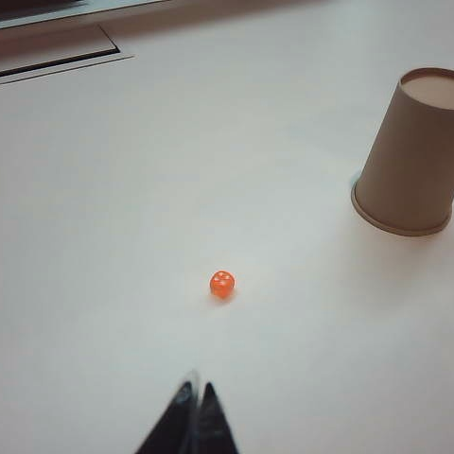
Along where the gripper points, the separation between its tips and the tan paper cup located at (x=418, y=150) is 18.9 cm.
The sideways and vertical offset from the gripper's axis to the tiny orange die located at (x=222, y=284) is 0.1 cm left and 7.3 cm down.
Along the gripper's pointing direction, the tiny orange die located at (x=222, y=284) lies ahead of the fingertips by 14.2 cm.
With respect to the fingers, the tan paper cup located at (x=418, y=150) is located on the right.
